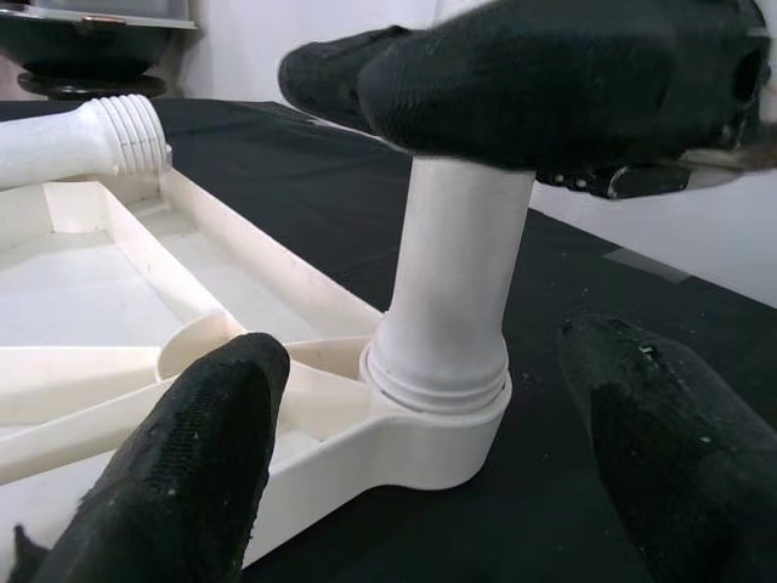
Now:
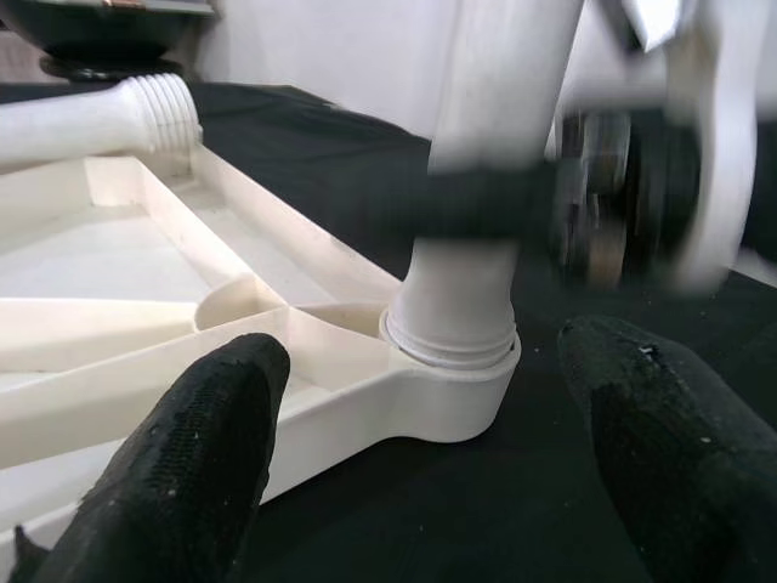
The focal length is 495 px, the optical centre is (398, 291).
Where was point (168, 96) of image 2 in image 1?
[132, 115]
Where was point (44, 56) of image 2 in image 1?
[23, 73]
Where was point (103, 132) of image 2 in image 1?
[64, 156]
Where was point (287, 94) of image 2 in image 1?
[270, 110]
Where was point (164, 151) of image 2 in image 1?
[130, 173]
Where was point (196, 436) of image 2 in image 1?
on the gripper
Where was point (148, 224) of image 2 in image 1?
[113, 252]
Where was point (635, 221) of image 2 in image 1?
moved
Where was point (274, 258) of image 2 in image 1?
[246, 287]
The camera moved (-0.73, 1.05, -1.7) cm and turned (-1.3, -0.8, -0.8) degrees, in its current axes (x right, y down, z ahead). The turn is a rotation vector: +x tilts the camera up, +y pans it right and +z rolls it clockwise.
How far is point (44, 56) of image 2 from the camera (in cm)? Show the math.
Match in image 1: (23, 73)
Lens distortion: small
Corrected for the turn = (23, 73) rotated by (1.3, 0.8, 0.8) degrees = (33, 57)
Disparity in x = 33 - 44 = -11 px
Pixels from centre = 33 - 398 = -365 px
Depth = (focal length * move right - pixels from centre * move ahead) / disparity = (495 * (-0.73) - (-365) * (-1.7)) / (-11) = (-361.35 - 620.5) / (-11) = -981.85 / (-11) = 89.3 cm
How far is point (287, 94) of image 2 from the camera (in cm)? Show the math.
Match in image 1: (270, 110)
Lens distortion: small
Corrected for the turn = (270, 110) rotated by (1.3, 0.8, 0.8) degrees = (279, 96)
Disparity in x = 279 - 287 = -8 px, too small to triangulate
Depth ~ 75.2 cm
